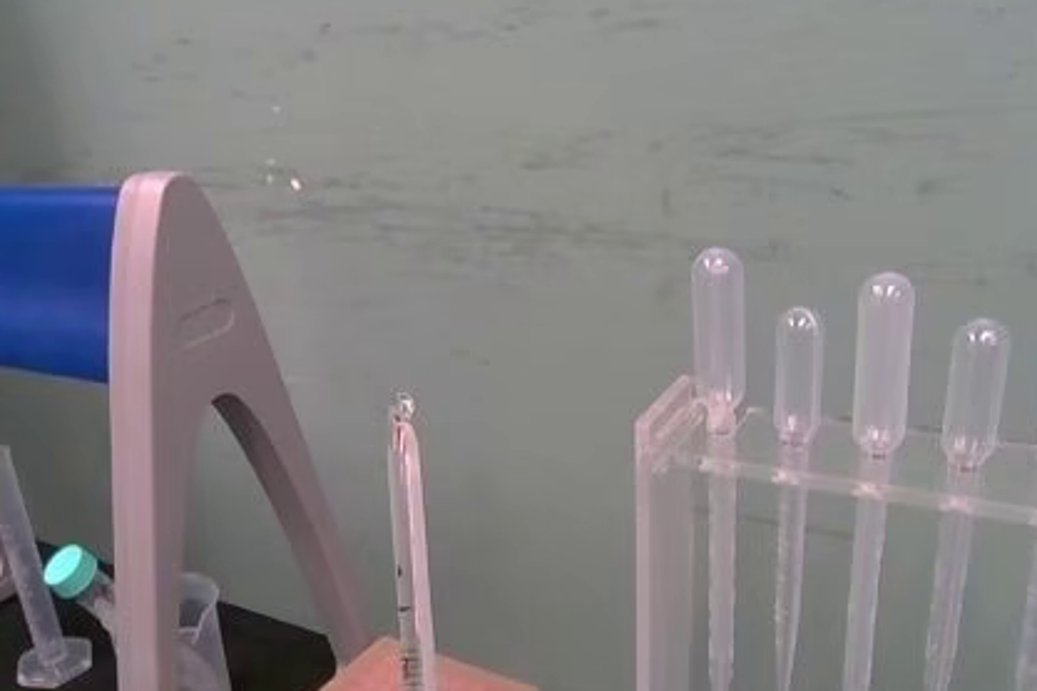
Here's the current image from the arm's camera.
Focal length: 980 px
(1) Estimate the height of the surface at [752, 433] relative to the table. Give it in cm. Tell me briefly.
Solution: Its height is 18.2 cm.
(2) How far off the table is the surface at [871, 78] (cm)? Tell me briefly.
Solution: It's 25.6 cm up.
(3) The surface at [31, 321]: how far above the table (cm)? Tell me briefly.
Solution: Its height is 22.5 cm.
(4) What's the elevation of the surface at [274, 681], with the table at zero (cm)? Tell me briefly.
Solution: Its height is 0.0 cm.
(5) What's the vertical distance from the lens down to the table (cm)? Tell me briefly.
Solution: The camera is at 32.0 cm.
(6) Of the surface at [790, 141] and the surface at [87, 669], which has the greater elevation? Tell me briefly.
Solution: The surface at [790, 141] is higher.
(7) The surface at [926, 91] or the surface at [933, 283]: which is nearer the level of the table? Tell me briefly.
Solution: It's the surface at [933, 283].
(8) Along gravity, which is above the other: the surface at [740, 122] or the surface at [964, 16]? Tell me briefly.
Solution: The surface at [964, 16] is higher.
